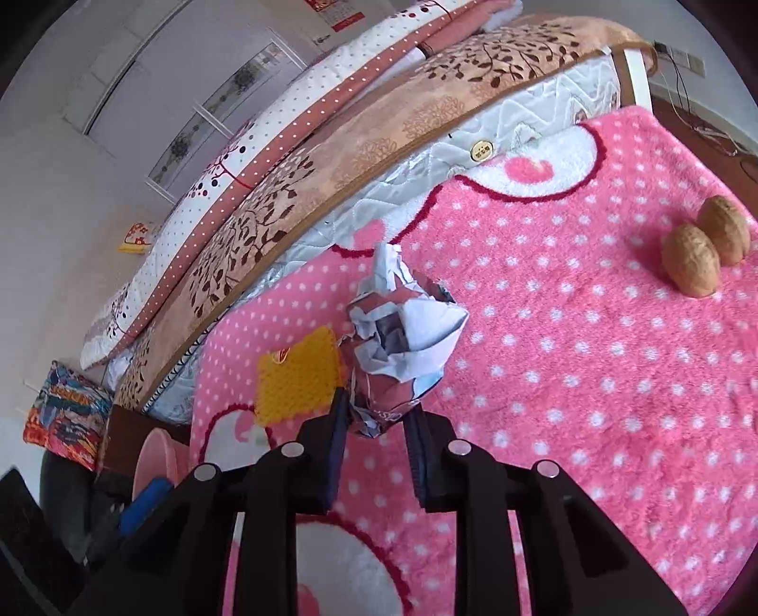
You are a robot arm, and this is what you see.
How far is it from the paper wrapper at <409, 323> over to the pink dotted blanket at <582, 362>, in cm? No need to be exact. 9
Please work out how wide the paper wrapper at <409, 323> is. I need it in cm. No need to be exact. 3
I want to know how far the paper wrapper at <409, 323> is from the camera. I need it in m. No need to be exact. 0.08
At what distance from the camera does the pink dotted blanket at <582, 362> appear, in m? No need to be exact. 0.11
